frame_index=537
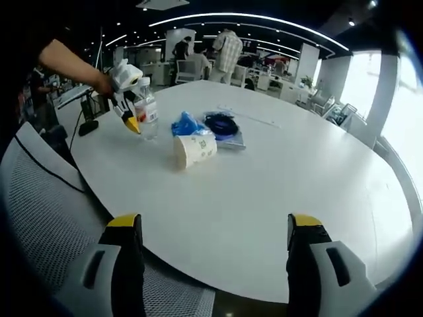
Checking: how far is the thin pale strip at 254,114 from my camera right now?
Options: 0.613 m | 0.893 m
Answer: 0.613 m
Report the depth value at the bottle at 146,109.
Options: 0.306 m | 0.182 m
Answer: 0.306 m
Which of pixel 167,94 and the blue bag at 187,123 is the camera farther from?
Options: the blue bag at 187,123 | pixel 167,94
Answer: pixel 167,94
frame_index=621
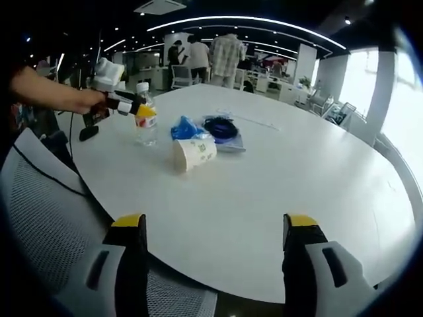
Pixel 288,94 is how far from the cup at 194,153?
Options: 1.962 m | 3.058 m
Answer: 3.058 m
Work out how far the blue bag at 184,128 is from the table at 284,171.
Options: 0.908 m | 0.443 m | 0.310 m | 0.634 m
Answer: 0.310 m
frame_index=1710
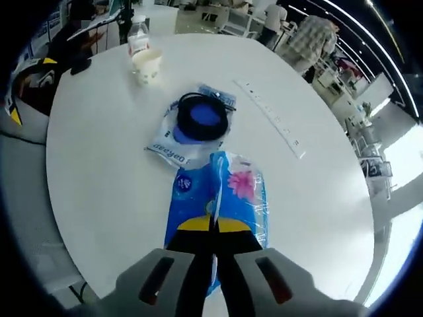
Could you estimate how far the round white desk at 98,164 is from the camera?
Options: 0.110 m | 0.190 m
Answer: 0.190 m
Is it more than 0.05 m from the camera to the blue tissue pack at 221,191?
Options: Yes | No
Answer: Yes
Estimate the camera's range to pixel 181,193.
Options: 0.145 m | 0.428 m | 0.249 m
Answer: 0.145 m
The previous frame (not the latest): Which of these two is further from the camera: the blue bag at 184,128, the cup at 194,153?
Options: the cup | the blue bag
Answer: the blue bag
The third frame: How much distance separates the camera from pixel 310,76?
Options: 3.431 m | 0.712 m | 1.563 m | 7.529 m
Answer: 1.563 m
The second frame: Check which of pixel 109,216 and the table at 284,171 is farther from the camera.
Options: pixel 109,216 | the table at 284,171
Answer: the table at 284,171
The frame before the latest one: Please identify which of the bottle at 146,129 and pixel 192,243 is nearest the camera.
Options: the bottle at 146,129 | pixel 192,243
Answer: pixel 192,243
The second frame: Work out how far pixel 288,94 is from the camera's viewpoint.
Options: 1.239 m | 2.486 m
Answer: 2.486 m
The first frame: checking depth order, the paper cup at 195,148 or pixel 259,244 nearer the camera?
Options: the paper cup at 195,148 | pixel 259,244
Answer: pixel 259,244
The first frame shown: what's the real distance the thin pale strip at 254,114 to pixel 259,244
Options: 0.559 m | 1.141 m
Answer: 0.559 m
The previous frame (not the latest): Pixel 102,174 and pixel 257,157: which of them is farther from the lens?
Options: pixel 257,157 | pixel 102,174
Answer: pixel 257,157
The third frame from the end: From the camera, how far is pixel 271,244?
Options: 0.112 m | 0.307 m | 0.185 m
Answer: 0.185 m
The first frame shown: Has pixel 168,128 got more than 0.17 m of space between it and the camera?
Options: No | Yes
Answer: Yes
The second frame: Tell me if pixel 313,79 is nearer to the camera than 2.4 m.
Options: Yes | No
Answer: No
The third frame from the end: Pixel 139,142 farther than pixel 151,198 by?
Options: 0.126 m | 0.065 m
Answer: 0.126 m
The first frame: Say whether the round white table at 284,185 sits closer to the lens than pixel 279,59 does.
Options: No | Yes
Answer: Yes
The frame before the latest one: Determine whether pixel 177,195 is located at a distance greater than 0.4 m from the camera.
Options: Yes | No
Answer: No
